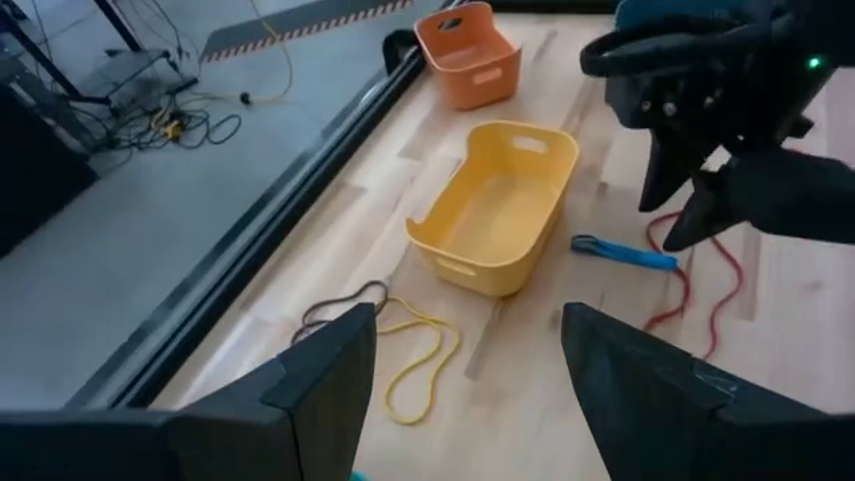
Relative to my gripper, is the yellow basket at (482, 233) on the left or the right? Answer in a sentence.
The lateral correction needed for the yellow basket is to the right.

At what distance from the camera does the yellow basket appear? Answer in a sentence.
In this image, the depth of the yellow basket is roughly 39.2 centimetres.

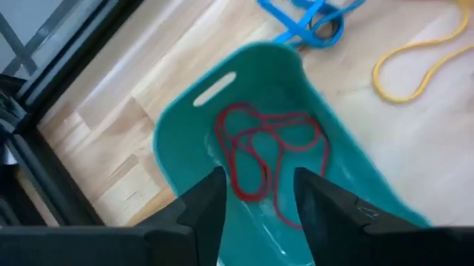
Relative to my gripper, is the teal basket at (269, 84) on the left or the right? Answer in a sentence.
The lateral correction needed for the teal basket is to the right.

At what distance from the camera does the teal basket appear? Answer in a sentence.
In this image, the depth of the teal basket is roughly 18.1 centimetres.

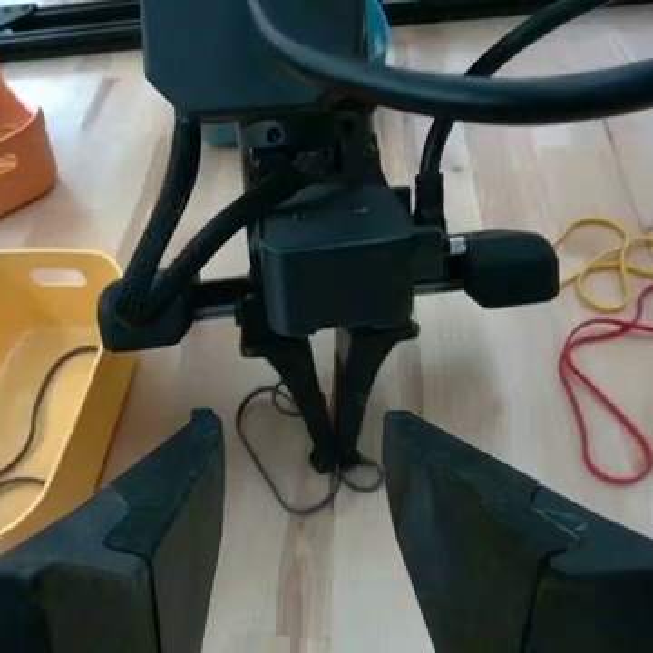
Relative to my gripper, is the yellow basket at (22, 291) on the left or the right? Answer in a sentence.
The lateral correction needed for the yellow basket is to the left.

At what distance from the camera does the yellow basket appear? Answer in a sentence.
In this image, the depth of the yellow basket is roughly 33.2 centimetres.

